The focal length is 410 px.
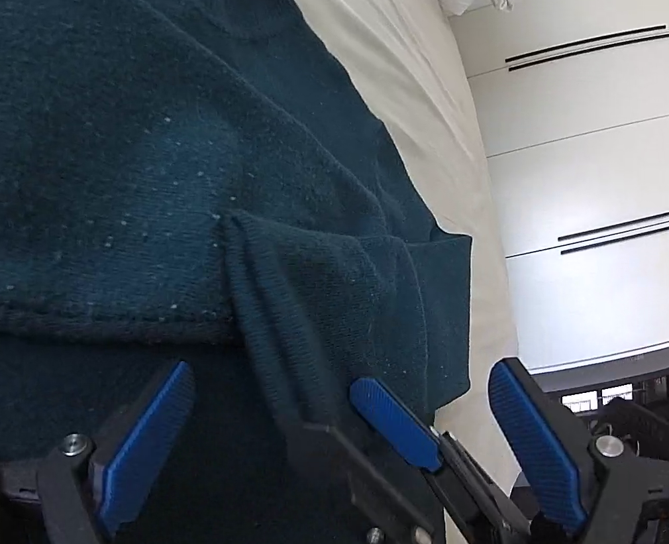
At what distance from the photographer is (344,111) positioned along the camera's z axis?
0.252 m

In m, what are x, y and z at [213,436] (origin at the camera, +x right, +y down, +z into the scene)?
(-0.041, 0.056, 0.126)

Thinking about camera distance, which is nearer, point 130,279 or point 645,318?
point 130,279

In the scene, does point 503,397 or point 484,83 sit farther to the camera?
point 484,83

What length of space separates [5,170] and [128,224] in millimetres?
40

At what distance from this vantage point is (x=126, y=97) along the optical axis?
0.349ft

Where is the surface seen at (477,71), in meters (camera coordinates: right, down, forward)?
(0.738, -1.021, 1.823)

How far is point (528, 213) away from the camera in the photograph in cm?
160.1

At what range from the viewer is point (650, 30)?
4.344 ft

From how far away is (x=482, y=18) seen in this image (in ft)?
5.992

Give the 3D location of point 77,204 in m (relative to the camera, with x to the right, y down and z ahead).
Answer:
(-0.068, -0.017, 0.091)

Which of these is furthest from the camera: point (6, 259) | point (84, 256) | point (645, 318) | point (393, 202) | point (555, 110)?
point (555, 110)

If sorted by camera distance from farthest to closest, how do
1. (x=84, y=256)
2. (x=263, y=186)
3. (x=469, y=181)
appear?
(x=469, y=181) → (x=263, y=186) → (x=84, y=256)

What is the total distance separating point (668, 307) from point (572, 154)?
79.0 centimetres

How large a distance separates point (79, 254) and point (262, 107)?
4.21 inches

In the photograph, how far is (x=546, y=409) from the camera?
8.1 centimetres

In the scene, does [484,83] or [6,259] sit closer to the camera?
[6,259]

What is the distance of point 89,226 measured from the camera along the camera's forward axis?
0.308ft

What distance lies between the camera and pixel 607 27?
4.791 feet

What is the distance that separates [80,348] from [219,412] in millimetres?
56

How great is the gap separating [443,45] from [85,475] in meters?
1.039

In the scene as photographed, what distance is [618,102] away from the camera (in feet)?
4.662

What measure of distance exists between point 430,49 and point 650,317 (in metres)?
1.380
